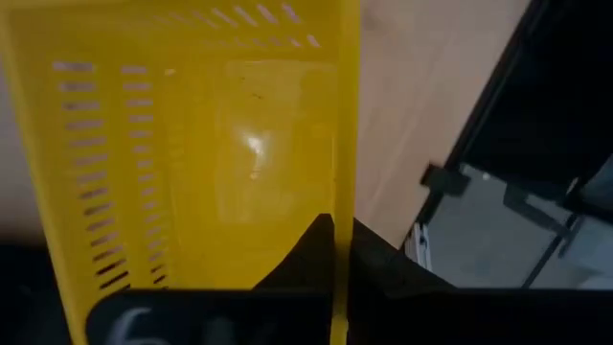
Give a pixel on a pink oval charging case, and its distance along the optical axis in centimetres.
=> Pink oval charging case not found
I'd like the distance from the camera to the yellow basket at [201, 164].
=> 22.6cm
